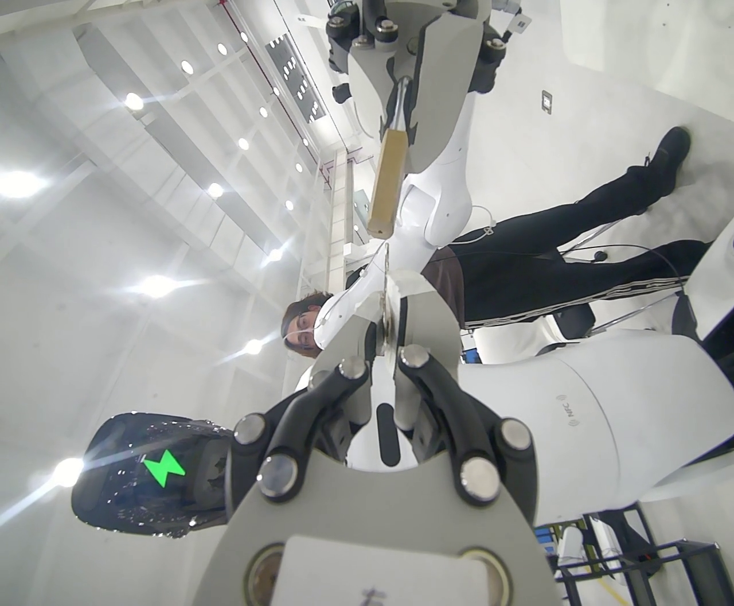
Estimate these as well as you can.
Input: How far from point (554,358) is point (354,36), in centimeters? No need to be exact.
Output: Straight line: 44 cm.
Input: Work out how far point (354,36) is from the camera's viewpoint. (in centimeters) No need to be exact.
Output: Close to 13 cm.
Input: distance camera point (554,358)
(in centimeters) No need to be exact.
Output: It's 39 cm away.
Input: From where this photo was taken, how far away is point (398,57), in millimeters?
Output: Point (398,57) sits about 122 mm away.
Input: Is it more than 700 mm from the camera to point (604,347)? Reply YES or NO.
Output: NO.
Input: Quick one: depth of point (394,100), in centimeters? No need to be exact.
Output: That's 11 cm.
